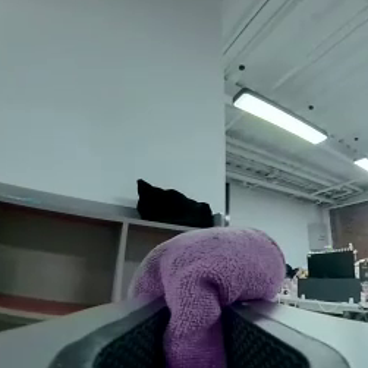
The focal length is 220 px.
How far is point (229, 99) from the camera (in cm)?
226.2
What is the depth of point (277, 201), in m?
4.775
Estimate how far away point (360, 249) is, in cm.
424.9
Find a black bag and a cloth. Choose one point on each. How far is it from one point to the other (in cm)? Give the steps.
Black bag: at (173, 202), depth: about 58.7 cm
Cloth: at (202, 356), depth: about 8.1 cm
Difference in the image plane: about 6.3 cm
Depth difference = 58.7 - 8.1 = 50.6 cm
Total distance = sqrt(difference in the image plane^2 + depth difference^2) = sqrt(6.3^2 + 50.6^2) = 51.0 cm
